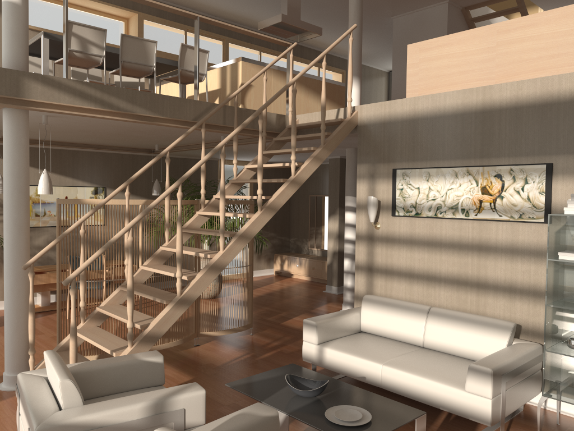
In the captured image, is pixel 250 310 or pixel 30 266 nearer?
pixel 30 266

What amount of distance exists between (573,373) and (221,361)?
3141 mm

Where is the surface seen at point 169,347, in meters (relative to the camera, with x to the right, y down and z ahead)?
(-1.23, 1.37, 5.20)

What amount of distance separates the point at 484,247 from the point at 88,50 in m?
4.53

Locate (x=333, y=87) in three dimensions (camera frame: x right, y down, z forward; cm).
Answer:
(78, -213, 826)

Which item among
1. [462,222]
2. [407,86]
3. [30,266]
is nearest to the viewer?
[30,266]

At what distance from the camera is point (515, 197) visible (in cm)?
422

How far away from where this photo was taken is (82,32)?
5.31 meters

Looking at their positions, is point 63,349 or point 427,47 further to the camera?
point 427,47

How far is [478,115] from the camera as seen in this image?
446cm

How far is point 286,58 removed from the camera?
35.5ft

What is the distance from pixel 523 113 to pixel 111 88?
3.67 m

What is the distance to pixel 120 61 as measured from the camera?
5.63 metres

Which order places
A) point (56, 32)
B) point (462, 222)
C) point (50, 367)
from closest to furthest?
point (50, 367) → point (462, 222) → point (56, 32)

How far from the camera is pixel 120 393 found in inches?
128

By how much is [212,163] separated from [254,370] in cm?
551

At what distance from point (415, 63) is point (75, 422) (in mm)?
4427

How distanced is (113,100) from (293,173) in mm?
1823

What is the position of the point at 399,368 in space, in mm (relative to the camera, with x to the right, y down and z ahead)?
(870, 1181, 3831)

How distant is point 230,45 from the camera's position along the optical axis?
9.75 metres

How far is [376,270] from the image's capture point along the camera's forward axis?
531 cm

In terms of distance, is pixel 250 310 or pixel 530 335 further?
pixel 250 310

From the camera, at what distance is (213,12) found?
30.4 feet
